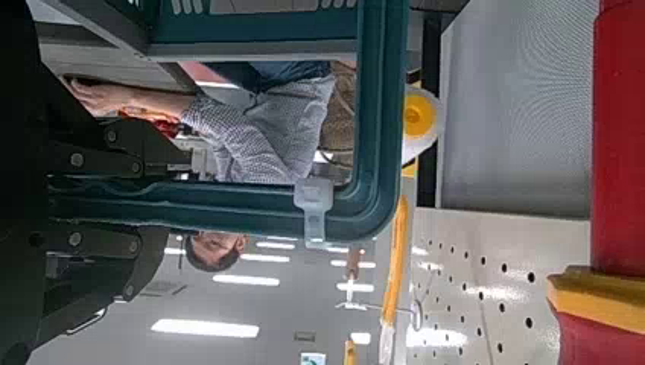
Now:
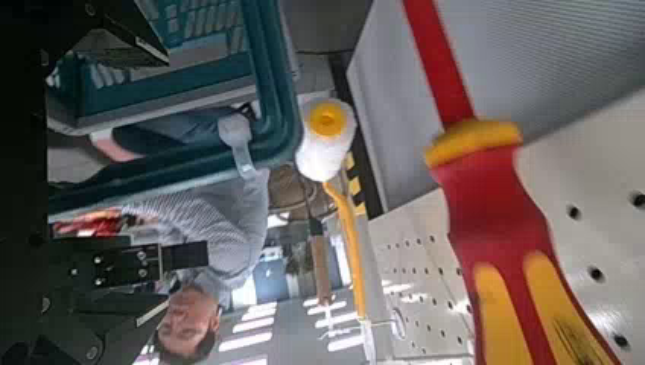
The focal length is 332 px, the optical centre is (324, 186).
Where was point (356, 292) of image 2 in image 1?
[388, 297]
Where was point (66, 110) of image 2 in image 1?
[138, 31]
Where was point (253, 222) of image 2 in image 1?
[298, 160]
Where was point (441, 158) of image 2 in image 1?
[582, 313]
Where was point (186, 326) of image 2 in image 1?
[214, 239]
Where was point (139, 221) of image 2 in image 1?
[194, 132]
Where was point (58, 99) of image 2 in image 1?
[133, 18]
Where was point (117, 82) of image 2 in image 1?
[195, 12]
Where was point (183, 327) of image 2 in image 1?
[211, 239]
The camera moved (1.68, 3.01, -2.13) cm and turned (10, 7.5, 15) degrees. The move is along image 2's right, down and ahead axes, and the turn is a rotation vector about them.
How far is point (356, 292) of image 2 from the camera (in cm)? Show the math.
In image 1: (388, 297)
Lens distortion: small
Corrected for the turn = (388, 297) rotated by (-10, -7.5, -15) degrees = (383, 346)
Disparity in y = 346 - 292 = 54 px
Pixels from centre = 346 - 186 = 160 px
Depth = (focal length × move down - pixels from centre × move ahead) / disparity = (332 × 3.01 - 160 × (-2.13)) / 54 = (999.32 - (-340.8)) / 54 = 1340.12 / 54 = 24.8 cm
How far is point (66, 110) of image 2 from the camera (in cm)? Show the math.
In image 1: (138, 31)
Lens distortion: small
Corrected for the turn = (138, 31) rotated by (-10, -7.5, -15) degrees = (60, 145)
Disparity in y = 145 - 110 = 35 px
Pixels from centre = 145 - 186 = -41 px
Depth = (focal length × move down - pixels from centre × move ahead) / disparity = (332 × 3.01 - (-41) × (-2.13)) / 35 = (999.32 - 87.33) / 35 = 911.99 / 35 = 26.1 cm
